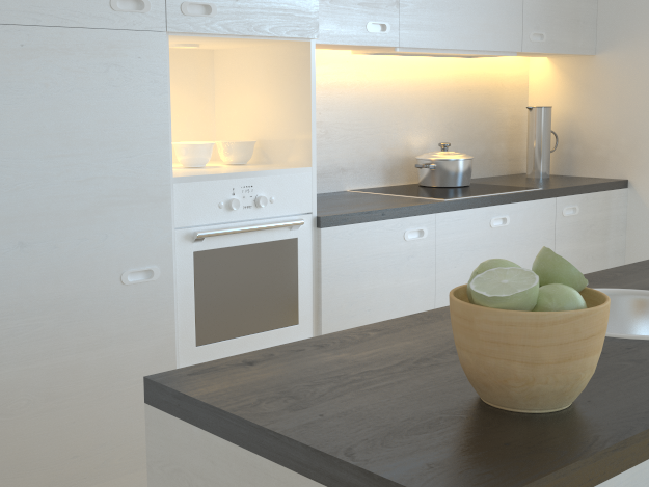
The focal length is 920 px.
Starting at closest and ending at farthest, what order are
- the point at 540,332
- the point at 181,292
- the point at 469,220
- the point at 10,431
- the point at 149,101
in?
the point at 540,332 < the point at 10,431 < the point at 149,101 < the point at 181,292 < the point at 469,220

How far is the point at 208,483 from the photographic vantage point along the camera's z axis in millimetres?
1239

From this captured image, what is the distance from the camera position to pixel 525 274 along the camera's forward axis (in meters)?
1.17

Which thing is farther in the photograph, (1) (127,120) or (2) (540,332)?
(1) (127,120)

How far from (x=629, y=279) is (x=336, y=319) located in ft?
4.58

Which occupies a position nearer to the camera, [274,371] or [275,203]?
[274,371]

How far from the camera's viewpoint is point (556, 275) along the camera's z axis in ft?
4.01

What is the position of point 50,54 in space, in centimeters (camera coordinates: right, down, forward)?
(-74, -51, 244)

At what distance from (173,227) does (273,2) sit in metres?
0.79

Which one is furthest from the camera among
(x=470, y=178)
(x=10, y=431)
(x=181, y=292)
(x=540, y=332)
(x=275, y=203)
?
(x=470, y=178)

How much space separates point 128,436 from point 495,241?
1.80 meters

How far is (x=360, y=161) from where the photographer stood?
161 inches

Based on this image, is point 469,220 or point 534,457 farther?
point 469,220

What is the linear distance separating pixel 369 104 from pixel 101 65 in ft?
5.74

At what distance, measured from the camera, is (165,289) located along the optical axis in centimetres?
277

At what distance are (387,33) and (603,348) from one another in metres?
2.31

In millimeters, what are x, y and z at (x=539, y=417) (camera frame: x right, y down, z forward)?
(269, 219, 1162)

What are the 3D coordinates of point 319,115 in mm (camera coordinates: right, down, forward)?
(-23, -542, 3892)

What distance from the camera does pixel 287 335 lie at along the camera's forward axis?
315 cm

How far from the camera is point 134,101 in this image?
8.61 ft

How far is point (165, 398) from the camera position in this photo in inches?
51.1

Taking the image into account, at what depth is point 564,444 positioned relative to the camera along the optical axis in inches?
42.2

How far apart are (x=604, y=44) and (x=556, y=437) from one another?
12.4 feet
